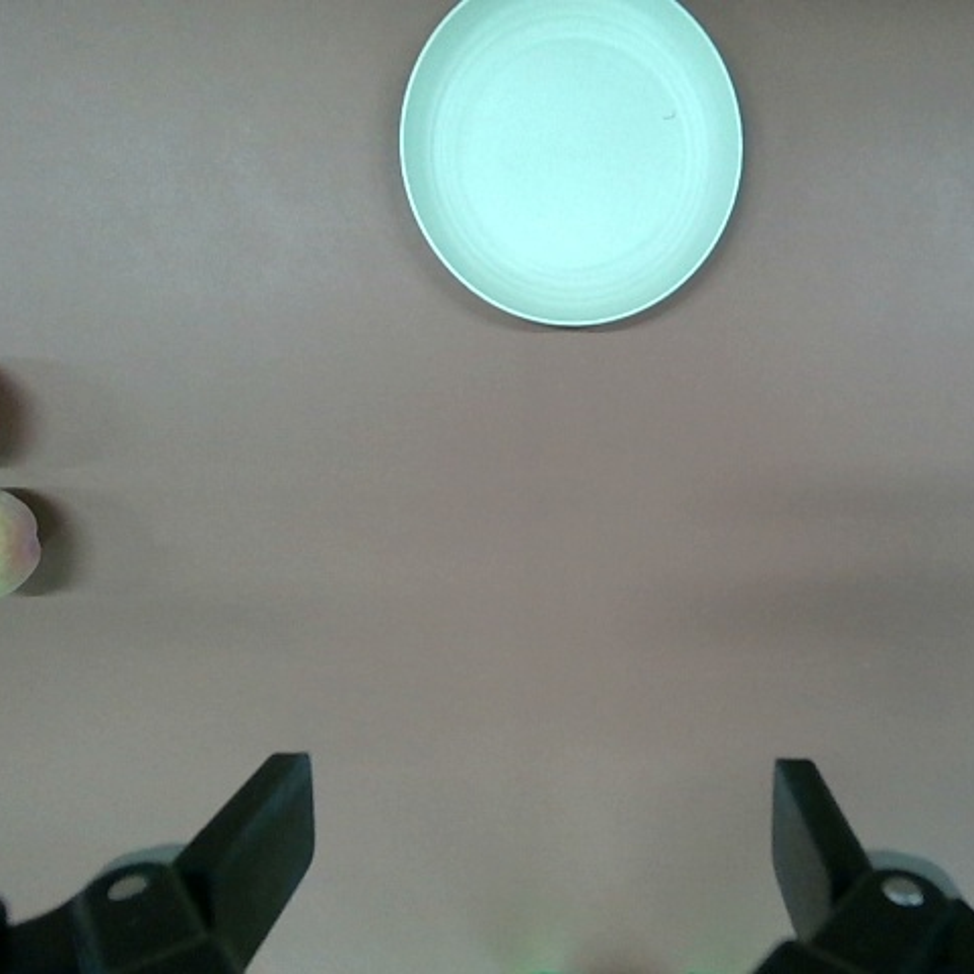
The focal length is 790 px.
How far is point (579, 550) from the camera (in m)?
0.60
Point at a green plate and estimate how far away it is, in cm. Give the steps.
Location: (571, 132)
Endpoints: (402, 163), (739, 163)
Size in the image = 739 − 402 = 337 px
True size ≈ 22.6 cm
Depth = focal length × true size / size in the image = 790 × 22.6 / 337 = 53.0 cm
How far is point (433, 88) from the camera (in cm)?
51.9
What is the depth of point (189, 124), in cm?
52.8
